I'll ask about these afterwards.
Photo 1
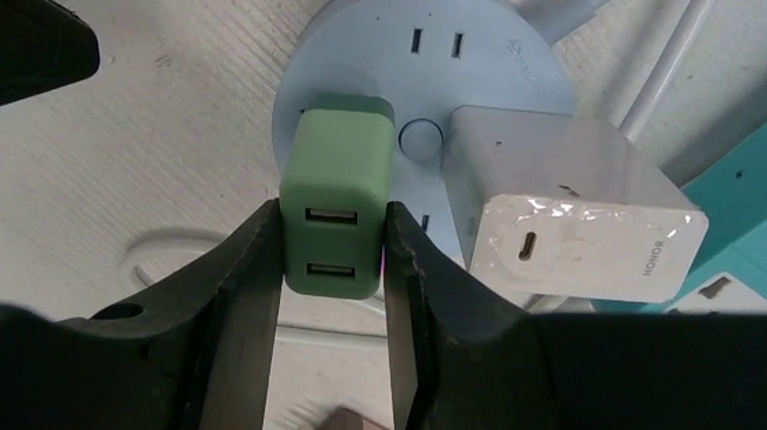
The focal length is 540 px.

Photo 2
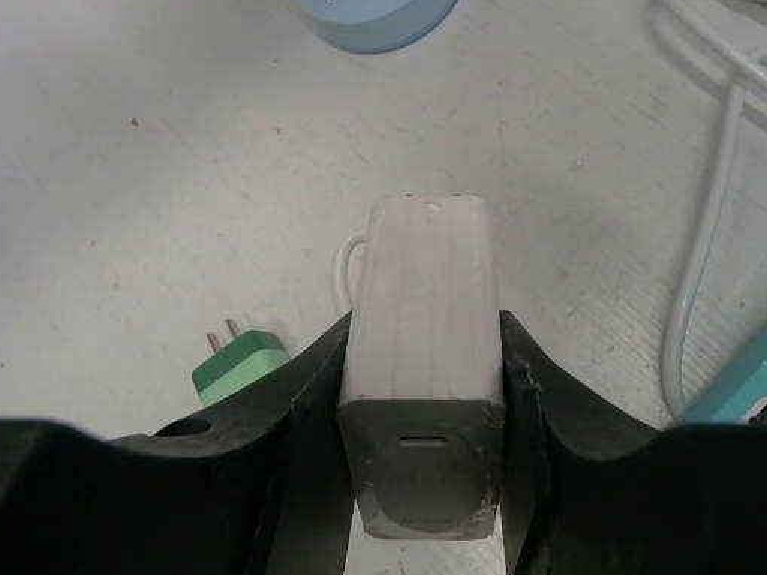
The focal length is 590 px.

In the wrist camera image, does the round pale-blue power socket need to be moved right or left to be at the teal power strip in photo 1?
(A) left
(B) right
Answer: B
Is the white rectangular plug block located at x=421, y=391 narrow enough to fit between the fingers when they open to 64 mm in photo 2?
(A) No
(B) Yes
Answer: B
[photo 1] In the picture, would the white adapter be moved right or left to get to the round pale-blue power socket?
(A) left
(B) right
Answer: A
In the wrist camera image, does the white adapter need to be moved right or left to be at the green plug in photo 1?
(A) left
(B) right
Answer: A
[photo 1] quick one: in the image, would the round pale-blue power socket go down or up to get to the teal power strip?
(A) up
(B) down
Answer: B
